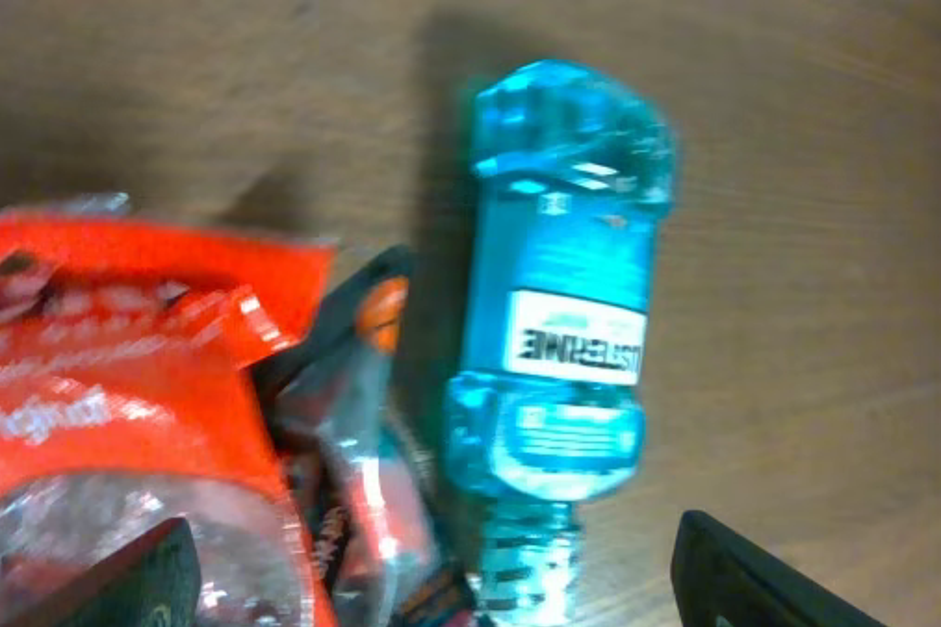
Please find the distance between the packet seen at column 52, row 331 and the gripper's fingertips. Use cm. Around 7.7 cm, I'd say.
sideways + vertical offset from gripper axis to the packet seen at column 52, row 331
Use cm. Move the gripper 6.8 cm to the left and 2.6 cm up.
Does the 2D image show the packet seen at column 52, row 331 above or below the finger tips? The packet seen at column 52, row 331 appears above the finger tips in the 2D image.
